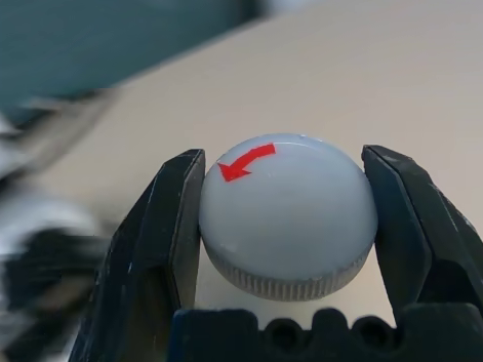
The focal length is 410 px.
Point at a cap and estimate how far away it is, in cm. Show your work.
Position in the image: (287, 215)
Edges: (199, 217), (376, 217)
Size in pixels = 376 - 199 = 177 px
Actual size ~ 4.9 cm
Distance = focal length * actual size / size in pixels = 410 * 4.9 / 177 = 11.4 cm
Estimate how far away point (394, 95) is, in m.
0.591
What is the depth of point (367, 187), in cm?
11.8
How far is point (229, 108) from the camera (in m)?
0.655
